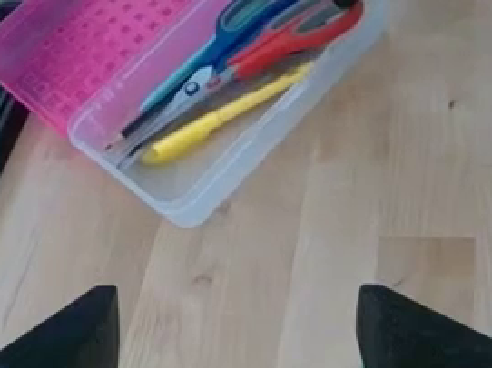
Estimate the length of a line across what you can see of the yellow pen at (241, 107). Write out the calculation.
Actual size ≈ 12.6 cm
Endpoints: (144, 162), (308, 71)
Size in the image = sqrt((308 - 144)^2 + (162 - 71)^2) = 188 px
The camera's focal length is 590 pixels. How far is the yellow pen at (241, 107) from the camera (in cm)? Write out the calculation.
Depth = focal length * actual size / size in the image = 590 * 12.6 / 188 = 39.5 cm
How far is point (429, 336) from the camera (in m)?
0.08
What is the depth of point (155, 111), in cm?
42.5
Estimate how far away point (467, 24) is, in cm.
37.8
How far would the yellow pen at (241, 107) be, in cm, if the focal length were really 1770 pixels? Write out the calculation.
Depth = focal length * actual size / size in the image = 1770 * 12.6 / 188 = 118.6 cm
